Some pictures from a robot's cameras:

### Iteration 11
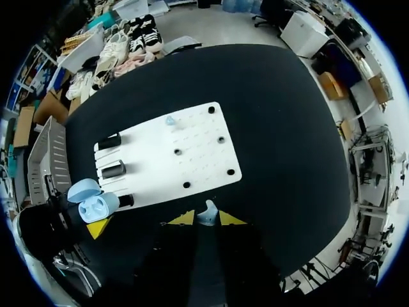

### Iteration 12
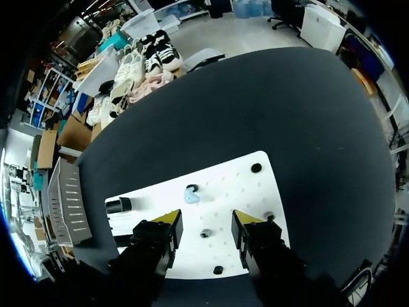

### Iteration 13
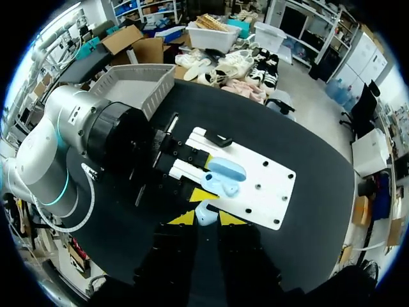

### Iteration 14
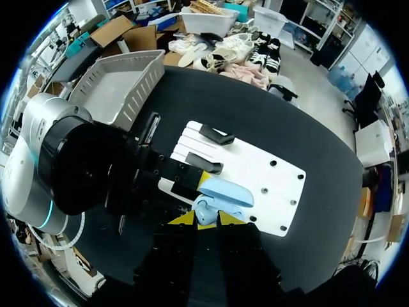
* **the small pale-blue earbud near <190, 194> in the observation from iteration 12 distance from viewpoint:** 0.136 metres
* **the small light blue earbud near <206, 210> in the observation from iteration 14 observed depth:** 0.109 metres
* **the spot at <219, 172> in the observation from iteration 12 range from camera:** 0.165 metres
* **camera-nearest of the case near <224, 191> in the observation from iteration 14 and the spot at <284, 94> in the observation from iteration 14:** The case near <224, 191> in the observation from iteration 14
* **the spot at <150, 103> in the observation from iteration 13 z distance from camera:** 0.330 metres
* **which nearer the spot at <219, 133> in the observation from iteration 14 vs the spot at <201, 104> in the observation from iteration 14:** The spot at <219, 133> in the observation from iteration 14
